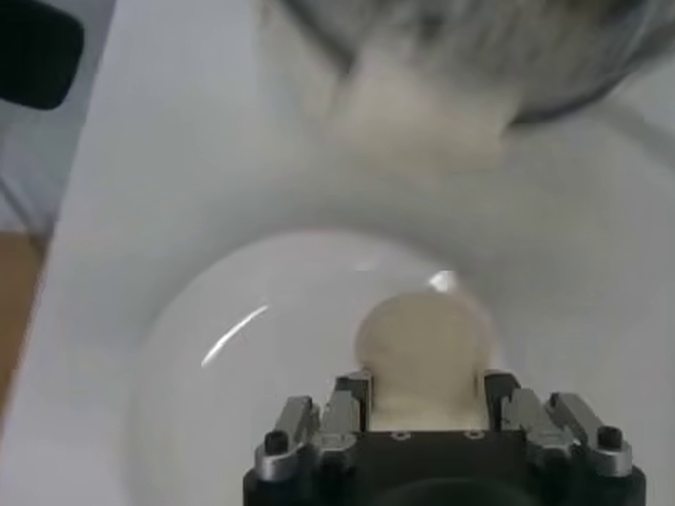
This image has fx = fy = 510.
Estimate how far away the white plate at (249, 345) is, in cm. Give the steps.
Real size ≈ 27.3 cm
Edge pixels: (131, 492), (386, 240)
Size in pixels = √((386 - 131)² + (492 - 240)²) = 359 px
Distance = focal length · real size / size in pixels = 510 · 27.3 / 359 = 38.8 cm
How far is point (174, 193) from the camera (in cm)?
39.3
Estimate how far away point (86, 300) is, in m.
0.38
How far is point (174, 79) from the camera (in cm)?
39.6
